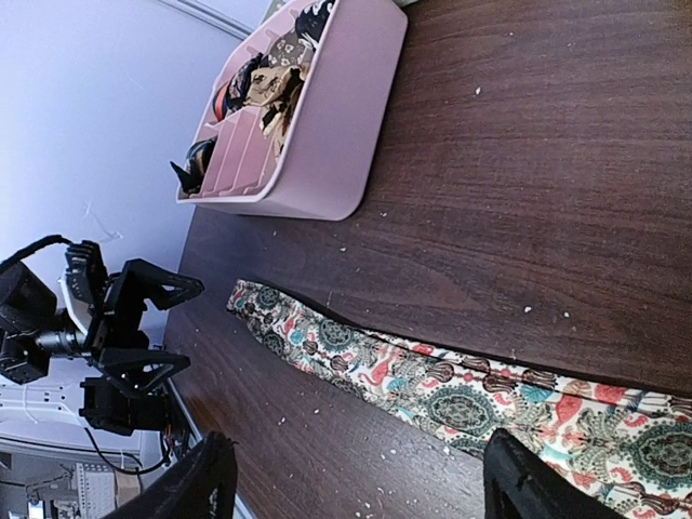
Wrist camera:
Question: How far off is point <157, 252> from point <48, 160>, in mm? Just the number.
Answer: 301

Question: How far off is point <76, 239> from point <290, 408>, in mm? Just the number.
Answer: 583

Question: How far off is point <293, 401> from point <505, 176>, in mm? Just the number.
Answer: 242

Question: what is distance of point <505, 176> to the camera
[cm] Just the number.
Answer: 19.9

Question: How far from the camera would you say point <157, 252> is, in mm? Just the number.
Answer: 683

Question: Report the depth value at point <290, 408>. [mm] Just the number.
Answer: 297

